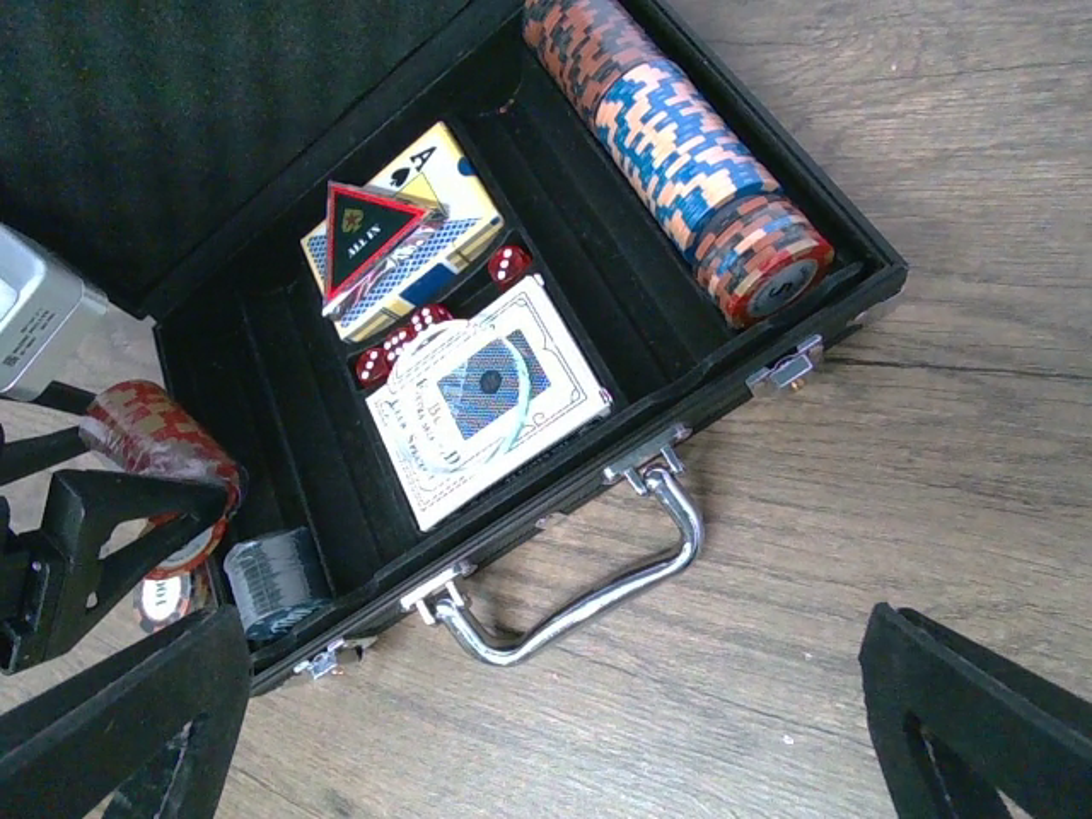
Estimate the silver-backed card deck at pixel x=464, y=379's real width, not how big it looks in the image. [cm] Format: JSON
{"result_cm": 8.9}
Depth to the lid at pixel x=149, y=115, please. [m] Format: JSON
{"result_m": 0.287}
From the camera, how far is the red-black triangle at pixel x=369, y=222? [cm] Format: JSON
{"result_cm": 29.3}
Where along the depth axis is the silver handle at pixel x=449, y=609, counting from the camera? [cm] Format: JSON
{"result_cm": 24.7}
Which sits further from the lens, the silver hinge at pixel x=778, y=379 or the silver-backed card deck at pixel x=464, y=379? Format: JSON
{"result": "silver-backed card deck"}
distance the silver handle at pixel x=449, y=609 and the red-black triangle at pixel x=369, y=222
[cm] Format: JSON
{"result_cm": 16.9}
